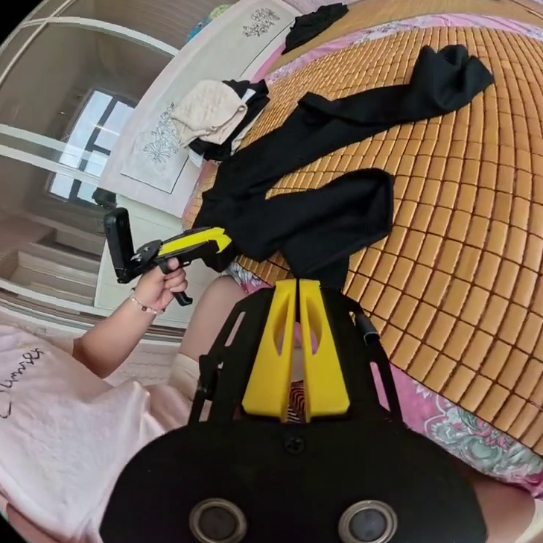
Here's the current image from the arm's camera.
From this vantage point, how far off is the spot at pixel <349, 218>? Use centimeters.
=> Roughly 26.3 cm
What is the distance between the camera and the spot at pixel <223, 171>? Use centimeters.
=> Roughly 66.0 cm
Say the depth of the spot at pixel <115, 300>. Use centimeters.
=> Roughly 105.5 cm
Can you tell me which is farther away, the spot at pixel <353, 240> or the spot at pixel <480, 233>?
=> The spot at pixel <353, 240>
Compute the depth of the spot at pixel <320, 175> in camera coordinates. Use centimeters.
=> Roughly 34.3 cm
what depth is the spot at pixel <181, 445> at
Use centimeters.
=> Roughly 4.2 cm
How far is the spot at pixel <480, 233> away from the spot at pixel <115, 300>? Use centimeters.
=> Roughly 148.4 cm
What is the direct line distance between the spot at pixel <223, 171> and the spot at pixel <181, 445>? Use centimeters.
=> Roughly 74.1 cm
